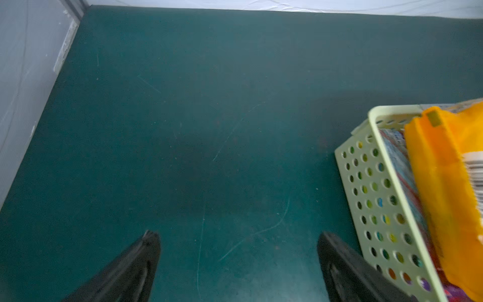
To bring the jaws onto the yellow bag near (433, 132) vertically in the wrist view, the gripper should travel 3 centimetres up.
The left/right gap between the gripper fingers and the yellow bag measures 17 centimetres to the right.
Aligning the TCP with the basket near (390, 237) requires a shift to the right.
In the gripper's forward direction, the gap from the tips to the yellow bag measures 7 centimetres.
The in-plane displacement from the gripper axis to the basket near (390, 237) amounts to 14 centimetres to the right and 5 centimetres down.
